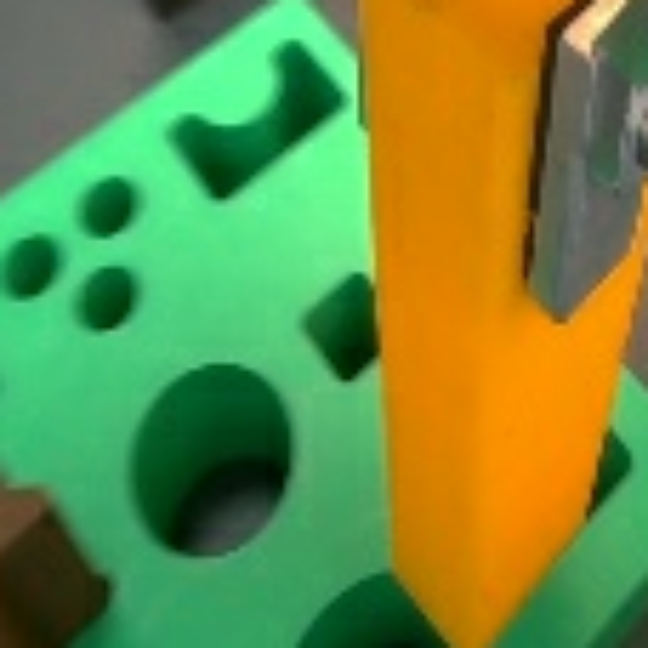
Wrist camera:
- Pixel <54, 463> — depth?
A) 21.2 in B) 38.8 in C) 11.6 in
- C
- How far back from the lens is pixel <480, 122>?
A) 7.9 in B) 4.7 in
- B
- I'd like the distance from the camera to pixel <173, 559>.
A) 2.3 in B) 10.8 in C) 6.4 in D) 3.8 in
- B
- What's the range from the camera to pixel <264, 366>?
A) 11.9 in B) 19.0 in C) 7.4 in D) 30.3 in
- A
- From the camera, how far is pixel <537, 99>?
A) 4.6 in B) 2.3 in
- A
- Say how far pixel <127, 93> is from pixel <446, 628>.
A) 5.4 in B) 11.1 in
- B
